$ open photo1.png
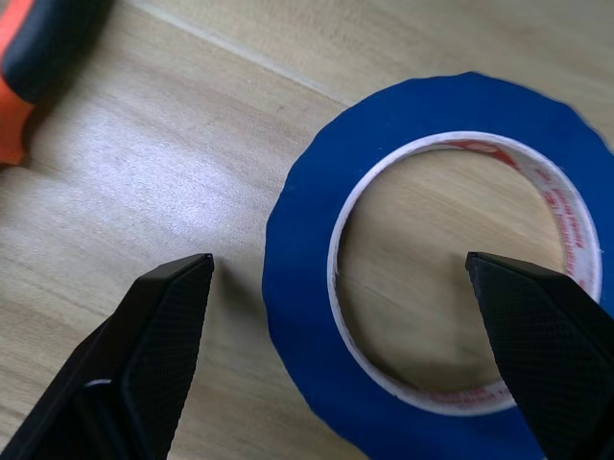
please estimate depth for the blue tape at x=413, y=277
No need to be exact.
116 mm
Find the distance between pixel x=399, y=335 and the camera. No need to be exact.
113 mm
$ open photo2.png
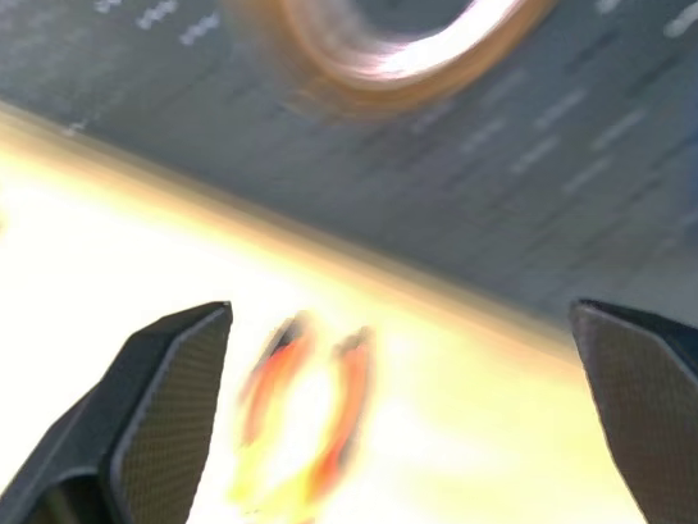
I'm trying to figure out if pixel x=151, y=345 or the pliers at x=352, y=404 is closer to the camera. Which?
pixel x=151, y=345
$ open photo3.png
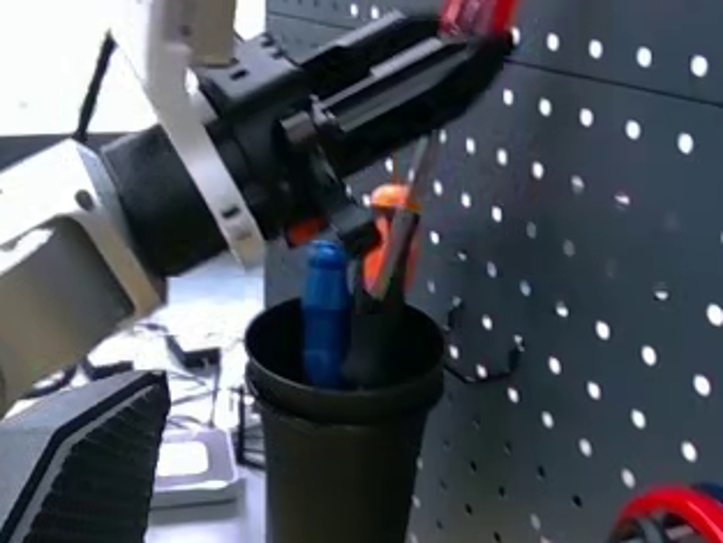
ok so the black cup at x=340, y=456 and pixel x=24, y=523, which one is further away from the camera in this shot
the black cup at x=340, y=456
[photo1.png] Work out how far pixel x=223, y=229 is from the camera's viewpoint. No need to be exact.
113 mm
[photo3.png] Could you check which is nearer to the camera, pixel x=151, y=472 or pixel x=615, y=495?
pixel x=151, y=472
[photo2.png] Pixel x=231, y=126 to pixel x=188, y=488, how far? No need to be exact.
223 mm
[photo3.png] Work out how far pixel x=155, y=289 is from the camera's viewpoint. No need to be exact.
279 mm
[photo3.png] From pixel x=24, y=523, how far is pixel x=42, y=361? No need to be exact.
206 mm
